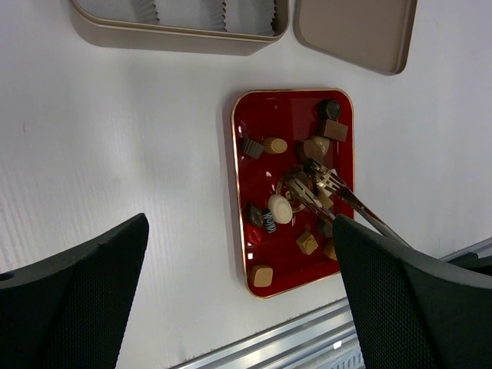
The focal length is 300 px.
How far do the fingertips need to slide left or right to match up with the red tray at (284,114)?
It's 5.0 cm to the right.
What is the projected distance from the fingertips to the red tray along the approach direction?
Still 20.9 cm.
